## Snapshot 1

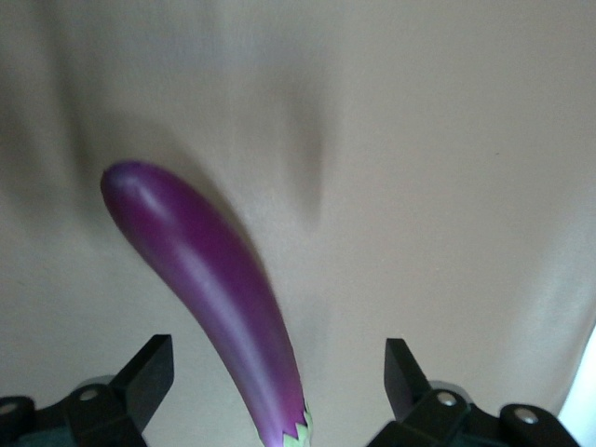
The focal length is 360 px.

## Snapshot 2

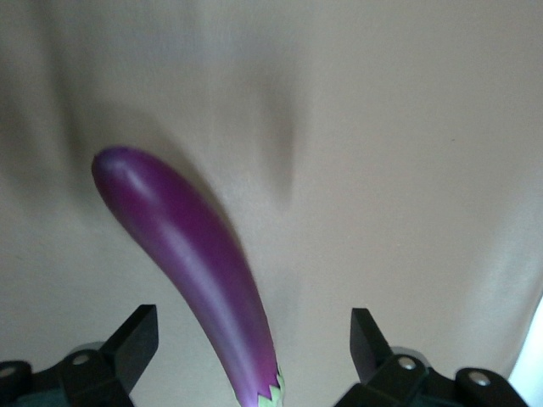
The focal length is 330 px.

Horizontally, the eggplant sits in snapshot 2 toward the left.
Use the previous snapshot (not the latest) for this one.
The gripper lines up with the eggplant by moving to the left.
